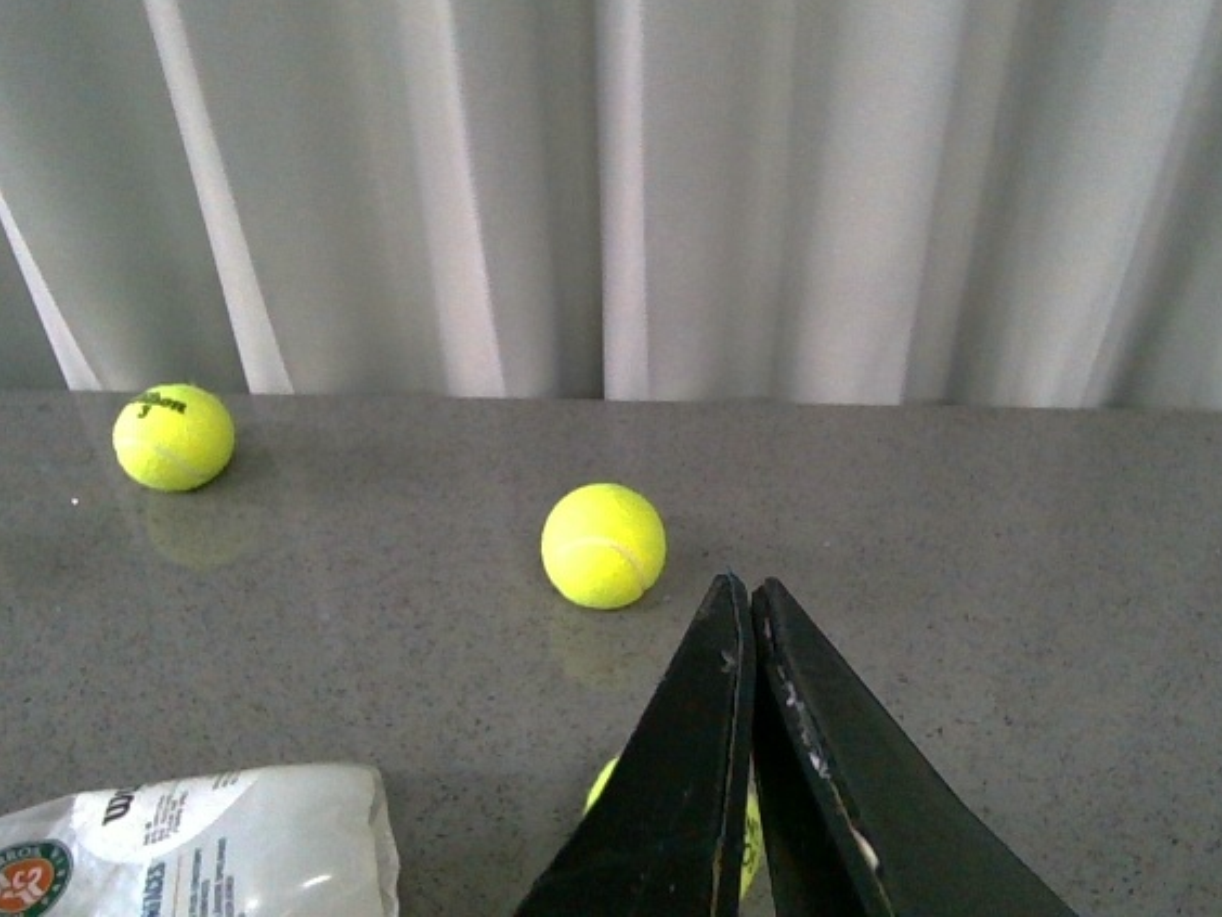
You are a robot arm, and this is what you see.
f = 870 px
In reality, the ball at (605, 536) is 0.066 m wide.
The camera depth at the ball at (605, 536) is 0.448 m.
